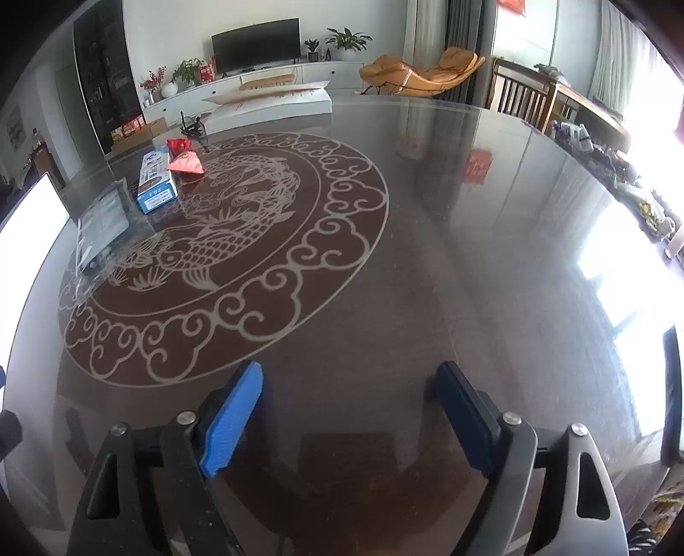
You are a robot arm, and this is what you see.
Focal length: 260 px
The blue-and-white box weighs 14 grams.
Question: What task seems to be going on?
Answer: Possibly picking up tabletop items

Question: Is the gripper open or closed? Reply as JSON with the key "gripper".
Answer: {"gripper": "open"}

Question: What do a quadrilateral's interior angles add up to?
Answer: The interior angles of a quadrilateral add up to 360 degrees.

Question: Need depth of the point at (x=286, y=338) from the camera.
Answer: Close to 13.6 centimetres.

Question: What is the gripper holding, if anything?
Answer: Nothing

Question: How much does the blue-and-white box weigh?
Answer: 14 grams

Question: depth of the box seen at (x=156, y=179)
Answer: Somewhere near 20.7 centimetres.

